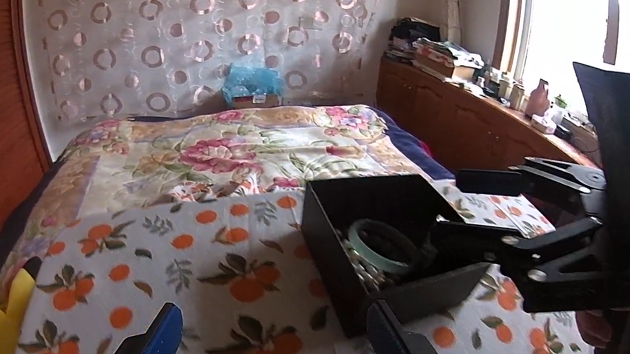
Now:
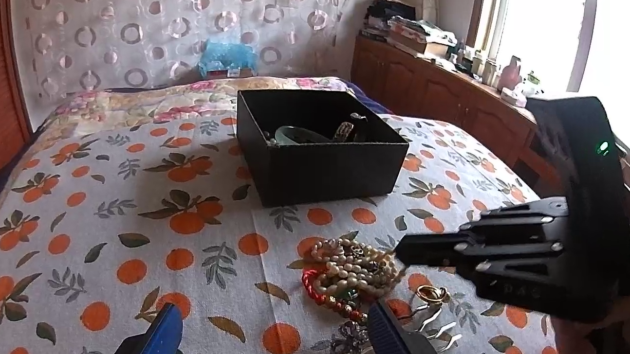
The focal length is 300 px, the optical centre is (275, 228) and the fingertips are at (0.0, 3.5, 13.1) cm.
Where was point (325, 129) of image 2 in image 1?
[400, 220]
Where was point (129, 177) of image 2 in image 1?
[182, 290]
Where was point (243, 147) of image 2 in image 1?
[312, 249]
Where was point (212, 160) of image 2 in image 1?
[279, 268]
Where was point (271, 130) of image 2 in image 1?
[343, 226]
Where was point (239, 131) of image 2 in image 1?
[305, 225]
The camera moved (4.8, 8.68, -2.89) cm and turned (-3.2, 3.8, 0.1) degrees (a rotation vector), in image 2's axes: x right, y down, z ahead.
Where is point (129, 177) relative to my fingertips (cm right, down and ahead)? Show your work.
Same point in image 1: (182, 290)
Lens distortion: too large to triangulate
Estimated depth ≈ 26.0 cm
Right of the camera ≈ -13.9 cm
Down from the camera ≈ -4.9 cm
Offset = (right, down, depth) − fingertips = (-13.9, -4.9, 26.0) − (0.0, 3.5, 13.1) = (-13.9, -8.4, 12.9) cm
Would closing now pinch that exact spot? no
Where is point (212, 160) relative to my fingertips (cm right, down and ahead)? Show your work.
Same point in image 1: (279, 268)
Lens distortion: small
Corrected for the turn = (279, 268) rotated by (3.2, -3.8, -0.1) degrees = (259, 251)
Disparity in y = 251 − 160 = 91 px
Pixels from centre = 251 − 228 = 23 px
Depth = (focal length × move down − pixels from centre × move ahead) / disparity = (300 × 8.68 − 23 × (-2.89)) / 91 = (2604 − (-66.47)) / 91 = 2670.47 / 91 = 29.3 cm
Right of the camera ≈ -6.4 cm
Down from the camera ≈ -6.8 cm
Offset = (right, down, depth) − fingertips = (-6.4, -6.8, 29.3) − (0.0, 3.5, 13.1) = (-6.4, -10.3, 16.2) cm
Would closing now pinch that exact spot? no
